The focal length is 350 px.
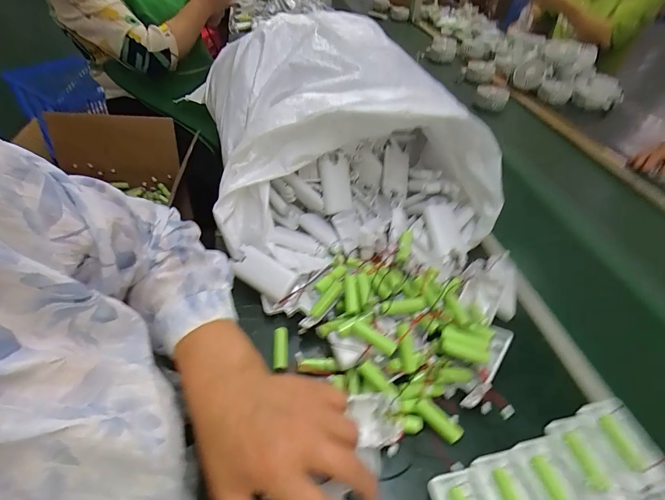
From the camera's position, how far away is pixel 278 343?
40.9cm

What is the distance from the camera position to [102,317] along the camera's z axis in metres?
0.238

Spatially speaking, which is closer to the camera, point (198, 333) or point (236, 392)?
point (236, 392)

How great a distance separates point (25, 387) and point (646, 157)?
1.115 meters

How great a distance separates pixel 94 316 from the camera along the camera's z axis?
0.767 feet

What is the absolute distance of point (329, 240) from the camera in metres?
0.508

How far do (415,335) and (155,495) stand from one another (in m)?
0.267

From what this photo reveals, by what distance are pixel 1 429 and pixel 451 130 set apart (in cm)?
50.2

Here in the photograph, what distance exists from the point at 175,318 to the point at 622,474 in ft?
1.426

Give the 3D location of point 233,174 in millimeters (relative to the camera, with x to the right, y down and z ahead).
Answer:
(-127, -98, 453)

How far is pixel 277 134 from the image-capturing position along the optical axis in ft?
1.490

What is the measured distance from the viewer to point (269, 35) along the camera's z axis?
1.768 ft

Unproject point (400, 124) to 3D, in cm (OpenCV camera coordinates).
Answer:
(9.5, -17.5, 48.5)

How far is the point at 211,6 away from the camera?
956 millimetres

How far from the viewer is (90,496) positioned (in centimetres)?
20.6

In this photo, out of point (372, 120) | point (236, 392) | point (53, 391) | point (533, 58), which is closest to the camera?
point (53, 391)

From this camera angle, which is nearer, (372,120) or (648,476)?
(648,476)

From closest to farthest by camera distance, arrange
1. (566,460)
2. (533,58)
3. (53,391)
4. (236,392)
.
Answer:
(53,391)
(236,392)
(566,460)
(533,58)

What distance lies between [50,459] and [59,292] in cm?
8.8

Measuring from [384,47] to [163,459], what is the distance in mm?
604

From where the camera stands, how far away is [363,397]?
1.074 ft

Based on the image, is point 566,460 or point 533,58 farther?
point 533,58

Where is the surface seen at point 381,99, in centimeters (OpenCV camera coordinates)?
(6.5, -19.8, 45.9)
